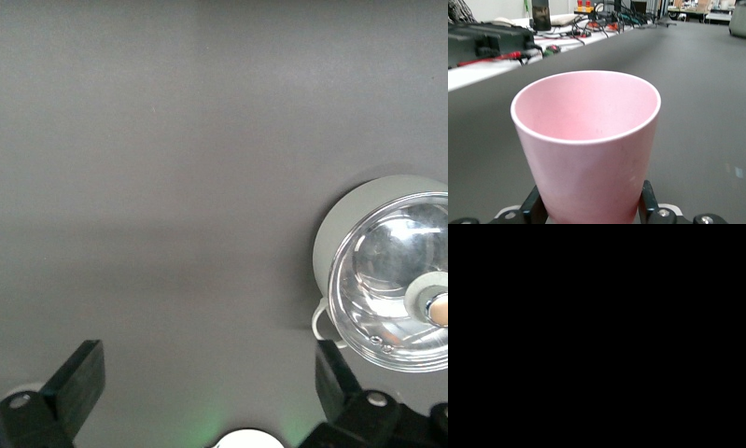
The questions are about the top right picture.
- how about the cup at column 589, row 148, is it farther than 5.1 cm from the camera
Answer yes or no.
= Yes.
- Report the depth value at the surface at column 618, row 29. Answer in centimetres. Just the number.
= 108.0
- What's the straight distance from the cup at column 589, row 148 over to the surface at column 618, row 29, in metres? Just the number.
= 1.080
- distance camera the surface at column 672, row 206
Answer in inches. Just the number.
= 5.8
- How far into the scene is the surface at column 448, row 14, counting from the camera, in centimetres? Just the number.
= 140.6
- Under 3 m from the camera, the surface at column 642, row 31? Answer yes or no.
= Yes.
